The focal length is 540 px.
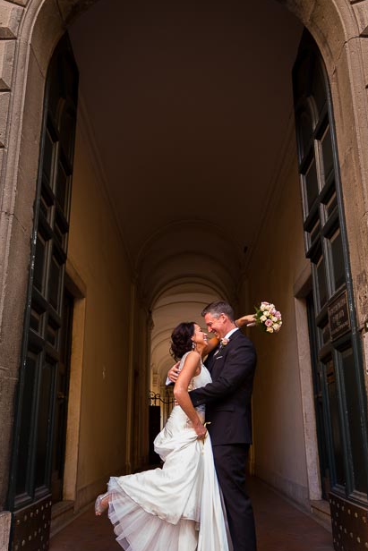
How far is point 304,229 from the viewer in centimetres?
476

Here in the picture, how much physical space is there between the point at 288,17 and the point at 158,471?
5.31m

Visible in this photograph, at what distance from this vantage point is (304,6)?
163 inches

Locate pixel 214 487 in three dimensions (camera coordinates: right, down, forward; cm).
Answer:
(18, 124, 313)

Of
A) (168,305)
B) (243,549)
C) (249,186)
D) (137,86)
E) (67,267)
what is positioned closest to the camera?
(243,549)

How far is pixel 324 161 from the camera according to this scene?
14.1 feet

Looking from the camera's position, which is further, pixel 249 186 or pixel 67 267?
pixel 249 186

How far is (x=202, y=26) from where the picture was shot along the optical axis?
21.2ft

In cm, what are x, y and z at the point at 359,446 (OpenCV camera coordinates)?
(110, 107, 334)

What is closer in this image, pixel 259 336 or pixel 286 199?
pixel 286 199

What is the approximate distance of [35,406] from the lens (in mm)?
3735

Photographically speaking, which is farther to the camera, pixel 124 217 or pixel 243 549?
pixel 124 217

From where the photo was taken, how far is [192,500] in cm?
308

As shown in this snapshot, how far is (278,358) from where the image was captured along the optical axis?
27.7 feet

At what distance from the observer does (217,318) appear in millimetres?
3593

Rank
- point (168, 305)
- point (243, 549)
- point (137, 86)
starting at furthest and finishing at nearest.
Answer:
point (168, 305)
point (137, 86)
point (243, 549)

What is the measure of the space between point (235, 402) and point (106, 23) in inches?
194

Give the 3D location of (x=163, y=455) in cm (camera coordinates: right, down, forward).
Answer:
(-13, 114, 340)

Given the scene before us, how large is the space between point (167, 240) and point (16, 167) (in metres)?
9.68

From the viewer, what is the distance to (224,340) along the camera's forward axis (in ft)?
11.6

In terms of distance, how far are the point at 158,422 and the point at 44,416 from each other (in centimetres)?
1341

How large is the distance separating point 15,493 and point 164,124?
6096 millimetres

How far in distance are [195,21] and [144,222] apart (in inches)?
205
